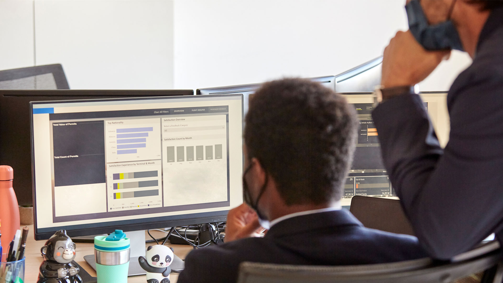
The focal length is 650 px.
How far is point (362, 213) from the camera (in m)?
1.586
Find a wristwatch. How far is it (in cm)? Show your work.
Position in the image: (392, 92)
Edges: (373, 96), (418, 87)
Size in pixels = √((418 - 373)² + (96 - 87)²) = 46 px
Actual size ≈ 7.9 cm
Depth = focal length × actual size / size in pixels = 650 × 7.9 / 46 = 111.6 cm
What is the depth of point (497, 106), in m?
0.972
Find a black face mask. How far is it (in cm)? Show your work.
Position in the image: (250, 200)
Edges: (248, 166), (264, 227)
Size in pixels = √((264 - 248)² + (227 - 166)²) = 63 px
Actual size ≈ 11.9 cm
Depth = focal length × actual size / size in pixels = 650 × 11.9 / 63 = 122.8 cm
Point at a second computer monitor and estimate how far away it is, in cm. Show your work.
Position in the image: (136, 162)
Edges: (33, 174), (242, 150)
Size in pixels = √((242 - 33)² + (174 - 150)²) = 210 px
Actual size ≈ 51.8 cm
Depth = focal length × actual size / size in pixels = 650 × 51.8 / 210 = 160.3 cm
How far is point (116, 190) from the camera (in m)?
1.603
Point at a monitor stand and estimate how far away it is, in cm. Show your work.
Position in the image: (137, 253)
Edges: (85, 255), (182, 260)
Size in pixels = √((182 - 85)² + (260 - 255)²) = 97 px
Actual size ≈ 25.1 cm
Depth = focal length × actual size / size in pixels = 650 × 25.1 / 97 = 168.2 cm
